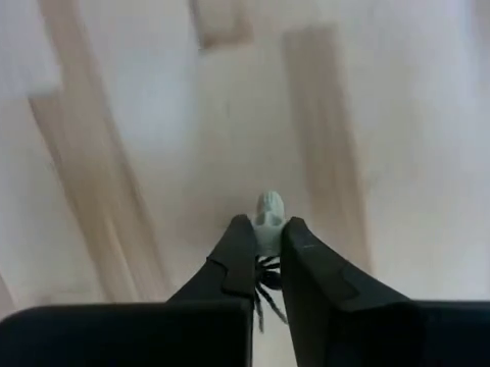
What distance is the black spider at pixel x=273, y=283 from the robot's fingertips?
18 mm
